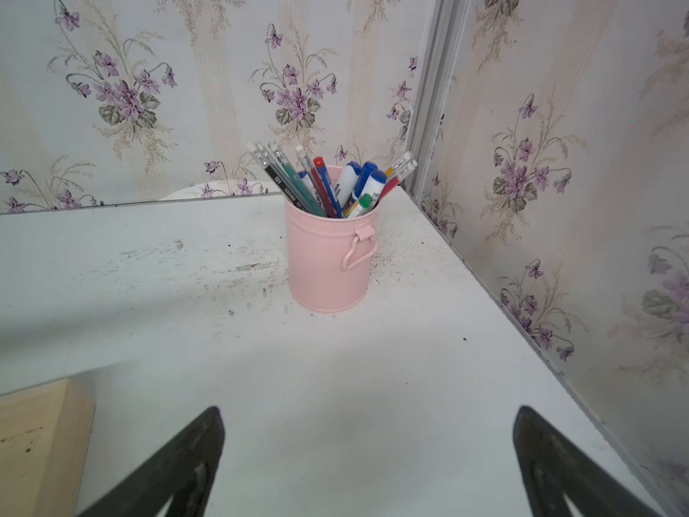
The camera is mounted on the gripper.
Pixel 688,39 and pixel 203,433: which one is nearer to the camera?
pixel 203,433
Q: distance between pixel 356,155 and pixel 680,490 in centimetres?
~55 centimetres
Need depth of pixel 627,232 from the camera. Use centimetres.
~26 centimetres
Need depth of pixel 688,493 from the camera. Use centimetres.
~24 centimetres
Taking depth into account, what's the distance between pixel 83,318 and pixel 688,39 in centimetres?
~56 centimetres
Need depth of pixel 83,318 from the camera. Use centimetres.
~29 centimetres
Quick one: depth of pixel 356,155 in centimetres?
~54 centimetres
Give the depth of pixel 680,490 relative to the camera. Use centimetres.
~24 centimetres
